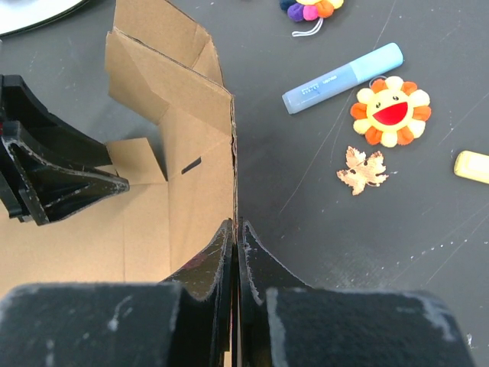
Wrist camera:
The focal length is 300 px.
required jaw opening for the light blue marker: 22 millimeters
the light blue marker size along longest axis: 117 millimeters
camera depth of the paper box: 336 millimeters
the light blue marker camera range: 282 millimeters
